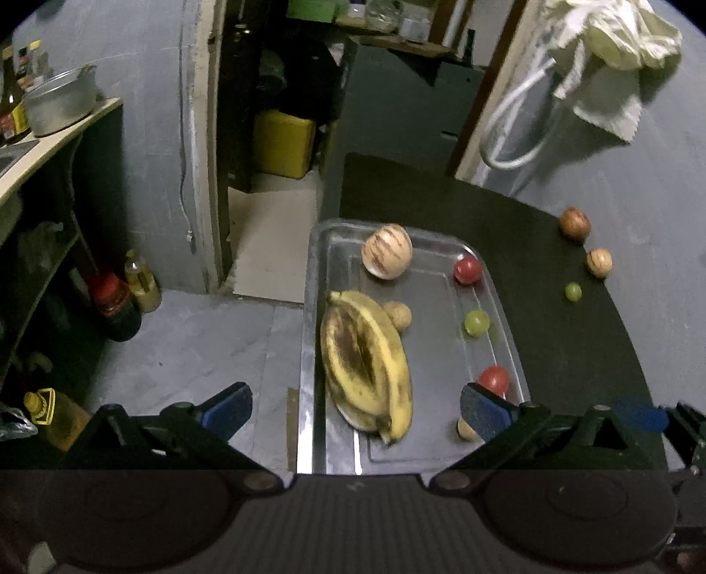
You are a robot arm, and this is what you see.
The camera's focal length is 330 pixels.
Depth-wise, the point at [545, 290] or the point at [532, 196]: which comes first? Use a full sentence. Of the two, the point at [545, 290] and the point at [532, 196], the one nearest the camera is the point at [545, 290].
Check: the point at [447, 416] nearer than 50 cm to camera? Return a boolean. true
Is the point at [205, 59] nearer to the point the photo was taken from than the point at [363, 404]? Return a boolean. false
I want to know how far the point at [435, 433] is from the camera. Use a full sentence. The point at [435, 433] appears at a camera distance of 25.0 cm.
